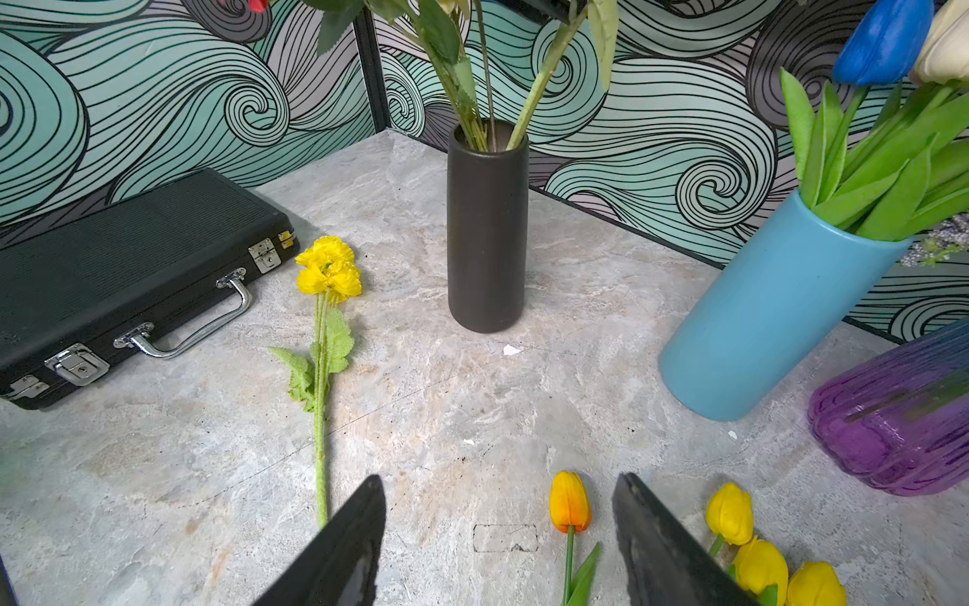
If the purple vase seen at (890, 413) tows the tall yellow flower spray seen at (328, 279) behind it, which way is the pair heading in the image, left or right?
right
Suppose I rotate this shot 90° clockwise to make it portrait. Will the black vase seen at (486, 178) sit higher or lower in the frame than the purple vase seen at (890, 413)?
higher
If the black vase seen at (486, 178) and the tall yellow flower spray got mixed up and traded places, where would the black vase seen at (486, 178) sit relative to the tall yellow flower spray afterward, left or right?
left
